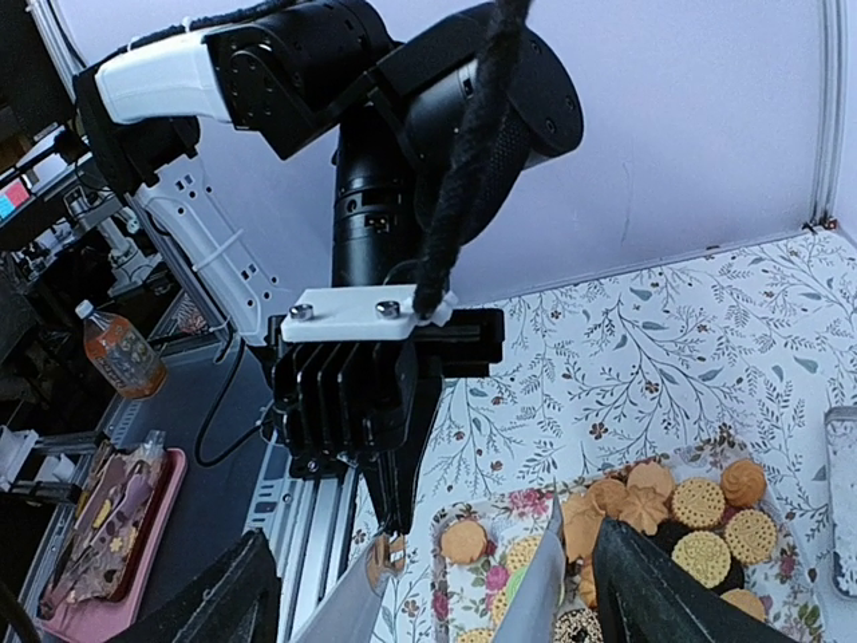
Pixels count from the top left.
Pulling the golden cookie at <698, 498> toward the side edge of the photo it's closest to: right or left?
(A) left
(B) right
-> B
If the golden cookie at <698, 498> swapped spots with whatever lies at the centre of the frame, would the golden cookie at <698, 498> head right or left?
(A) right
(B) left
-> B
